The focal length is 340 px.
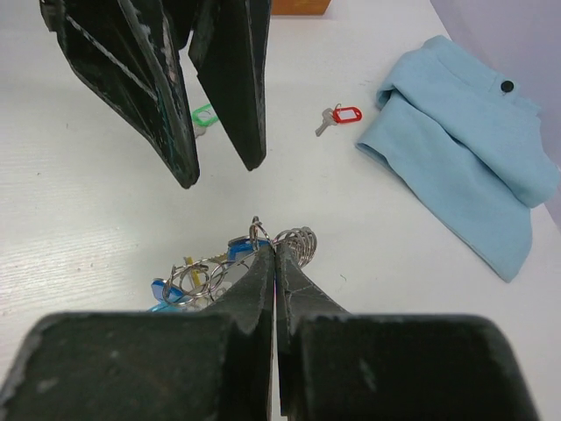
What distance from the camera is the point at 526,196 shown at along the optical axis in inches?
17.20

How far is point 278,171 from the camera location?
39.3cm

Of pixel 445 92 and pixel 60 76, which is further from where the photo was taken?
pixel 445 92

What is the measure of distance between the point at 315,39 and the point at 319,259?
13.30 inches

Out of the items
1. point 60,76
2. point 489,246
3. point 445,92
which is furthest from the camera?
point 445,92

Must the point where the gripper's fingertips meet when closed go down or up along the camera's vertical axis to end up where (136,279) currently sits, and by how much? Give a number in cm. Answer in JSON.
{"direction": "down", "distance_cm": 4.3}

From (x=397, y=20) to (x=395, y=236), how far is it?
1.381 feet

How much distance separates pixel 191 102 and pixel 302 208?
0.579 ft

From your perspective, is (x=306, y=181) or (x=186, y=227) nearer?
(x=186, y=227)

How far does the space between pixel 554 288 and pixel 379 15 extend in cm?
50.7

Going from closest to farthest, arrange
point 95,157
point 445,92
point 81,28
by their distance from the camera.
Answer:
point 81,28, point 95,157, point 445,92

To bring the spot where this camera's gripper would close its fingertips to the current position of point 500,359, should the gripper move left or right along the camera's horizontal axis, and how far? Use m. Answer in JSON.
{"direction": "right", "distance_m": 0.022}

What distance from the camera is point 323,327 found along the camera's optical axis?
3.3 centimetres

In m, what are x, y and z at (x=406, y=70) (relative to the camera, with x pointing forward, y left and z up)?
(0.474, -0.175, 0.196)

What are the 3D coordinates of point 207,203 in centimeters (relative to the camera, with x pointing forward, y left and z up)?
(34.9, 7.4, 0.8)

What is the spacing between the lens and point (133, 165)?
341 millimetres

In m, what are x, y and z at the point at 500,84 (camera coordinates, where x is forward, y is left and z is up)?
(0.527, -0.342, 0.198)

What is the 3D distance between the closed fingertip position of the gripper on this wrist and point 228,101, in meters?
0.074

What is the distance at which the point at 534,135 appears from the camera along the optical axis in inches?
19.26

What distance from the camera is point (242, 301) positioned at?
0.278 feet

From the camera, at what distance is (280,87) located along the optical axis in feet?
1.464

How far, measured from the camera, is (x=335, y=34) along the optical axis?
529 millimetres

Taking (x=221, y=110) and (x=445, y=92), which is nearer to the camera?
(x=221, y=110)

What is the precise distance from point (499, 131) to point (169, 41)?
489mm

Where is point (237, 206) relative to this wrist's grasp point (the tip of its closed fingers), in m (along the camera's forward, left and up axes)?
(0.210, 0.043, 0.022)

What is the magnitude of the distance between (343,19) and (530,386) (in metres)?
0.567

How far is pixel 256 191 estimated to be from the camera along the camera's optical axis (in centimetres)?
37.3
